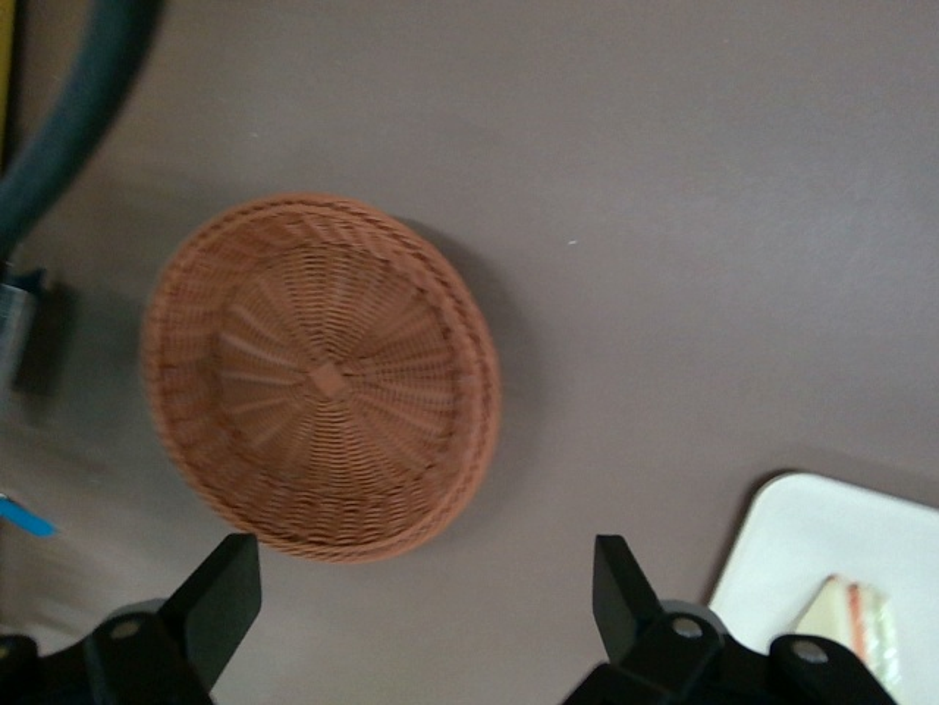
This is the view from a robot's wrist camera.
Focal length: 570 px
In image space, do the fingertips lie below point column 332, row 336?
Yes.
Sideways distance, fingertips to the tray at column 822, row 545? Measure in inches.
Approximately 11.3 in right.
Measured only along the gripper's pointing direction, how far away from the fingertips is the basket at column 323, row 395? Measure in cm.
About 31.3 cm, forward only.
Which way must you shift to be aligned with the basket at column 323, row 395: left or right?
I'd say left.
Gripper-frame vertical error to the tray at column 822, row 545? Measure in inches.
The up/down offset of the tray at column 822, row 545 from the tool axis, in the gripper's frame, is 5.4 in down.
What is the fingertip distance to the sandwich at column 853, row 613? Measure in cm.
It measures 44.1 cm.
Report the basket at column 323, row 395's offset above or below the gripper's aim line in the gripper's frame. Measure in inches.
The TCP, moving up or down in gripper coordinates to center on the basket at column 323, row 395, needs to go 1.2 in down.
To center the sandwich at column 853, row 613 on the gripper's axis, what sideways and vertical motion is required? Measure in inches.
The gripper should go 12.2 in right and 7.5 in down.
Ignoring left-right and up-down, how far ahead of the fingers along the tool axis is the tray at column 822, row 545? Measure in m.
Close to 0.257 m.
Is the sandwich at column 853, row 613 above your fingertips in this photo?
No.
